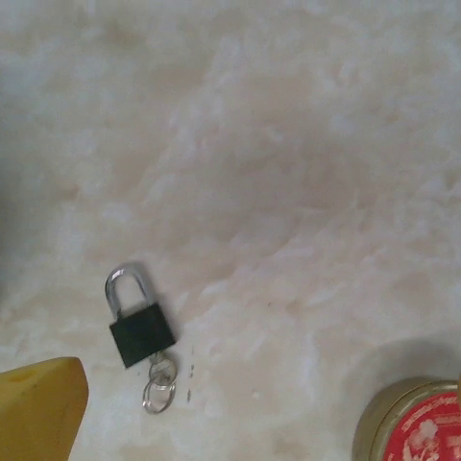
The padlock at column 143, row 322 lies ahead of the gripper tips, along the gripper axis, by 11.2 centimeters.
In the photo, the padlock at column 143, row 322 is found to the left of the gripper.
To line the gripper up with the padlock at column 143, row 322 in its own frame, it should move 7.7 centimeters to the left and 7.3 centimeters down.
